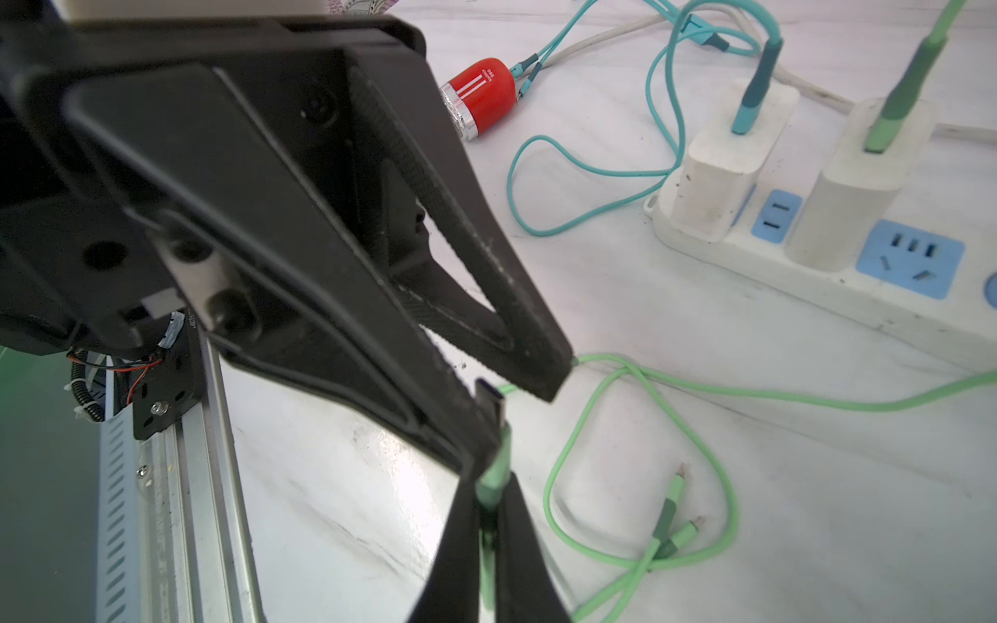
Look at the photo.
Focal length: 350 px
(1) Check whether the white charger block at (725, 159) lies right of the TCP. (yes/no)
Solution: yes
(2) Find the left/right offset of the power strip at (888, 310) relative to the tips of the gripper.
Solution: That's 19.7 centimetres right.
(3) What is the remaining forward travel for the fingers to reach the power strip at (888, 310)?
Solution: The power strip at (888, 310): 9.1 centimetres.
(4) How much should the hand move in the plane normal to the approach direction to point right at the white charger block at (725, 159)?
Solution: Go 11.1 centimetres right and 6.9 centimetres up.
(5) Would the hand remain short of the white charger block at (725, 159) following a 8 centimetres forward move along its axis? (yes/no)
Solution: yes
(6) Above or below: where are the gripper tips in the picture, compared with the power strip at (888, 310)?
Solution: In the picture, the gripper tips are below the power strip at (888, 310).
